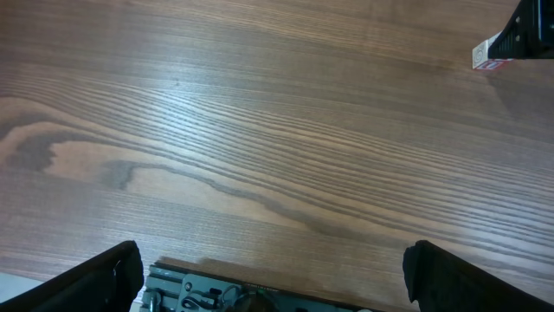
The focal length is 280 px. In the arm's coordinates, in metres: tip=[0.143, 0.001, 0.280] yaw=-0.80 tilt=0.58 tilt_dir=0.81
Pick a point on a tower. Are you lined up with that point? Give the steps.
Tower: pixel (486, 59)
Going straight down, the gripper lands at: (282, 207)
Error right in the image ~ 0.274 m
Error up in the image ~ 0.198 m
Image right, in the arm's axes = (cos(yaw), sin(yaw)) = (cos(-0.80), sin(-0.80)) = (0.697, -0.717)
Image up, in the arm's axes = (-sin(yaw), cos(yaw)) = (0.717, 0.697)
Move = error right * image right + error up * image up = 0.274 * (0.697, -0.717) + 0.198 * (0.717, 0.697) = (0.333, -0.058) m
Goal = tip + move = (0.143, 0.001) + (0.333, -0.058) = (0.476, -0.057) m
Length of the move = sqrt(0.333**2 + (-0.058)**2) = 0.338 m
Lined up (within 0.02 m)? 0.338 >= 0.02, so no
